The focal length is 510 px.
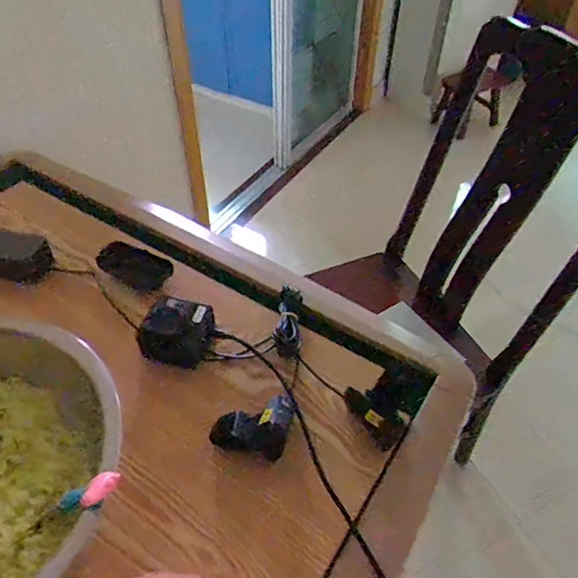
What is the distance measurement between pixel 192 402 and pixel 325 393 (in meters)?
0.162

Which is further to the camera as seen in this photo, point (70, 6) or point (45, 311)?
point (70, 6)

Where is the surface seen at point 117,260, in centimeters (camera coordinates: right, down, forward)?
(-25.2, -4.2, 75.4)

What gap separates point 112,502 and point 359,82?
2.592 metres

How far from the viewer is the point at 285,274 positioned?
767 millimetres

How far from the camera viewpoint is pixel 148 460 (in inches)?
22.68

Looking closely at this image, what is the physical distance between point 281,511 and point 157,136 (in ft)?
4.360

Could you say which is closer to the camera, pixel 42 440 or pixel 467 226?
pixel 42 440

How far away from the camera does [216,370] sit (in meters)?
0.640

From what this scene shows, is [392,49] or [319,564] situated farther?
[392,49]

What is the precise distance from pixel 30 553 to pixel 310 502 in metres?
0.263

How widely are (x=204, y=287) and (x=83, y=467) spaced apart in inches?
11.79

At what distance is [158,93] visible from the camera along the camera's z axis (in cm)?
145.1

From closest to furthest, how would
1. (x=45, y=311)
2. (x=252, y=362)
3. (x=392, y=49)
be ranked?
(x=252, y=362), (x=45, y=311), (x=392, y=49)

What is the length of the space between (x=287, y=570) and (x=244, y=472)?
0.341ft

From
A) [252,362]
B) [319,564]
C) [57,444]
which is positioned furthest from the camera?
[252,362]

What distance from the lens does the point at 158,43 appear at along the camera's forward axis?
1310 millimetres

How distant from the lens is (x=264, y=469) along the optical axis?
54.9cm

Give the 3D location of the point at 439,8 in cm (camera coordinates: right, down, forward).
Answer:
(67.2, -124.9, 228.8)

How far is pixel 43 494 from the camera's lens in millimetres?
504

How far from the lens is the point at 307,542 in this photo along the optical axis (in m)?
0.513

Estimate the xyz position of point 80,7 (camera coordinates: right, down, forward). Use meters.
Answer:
(-0.506, -0.683, 1.246)

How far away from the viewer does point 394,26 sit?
2479mm
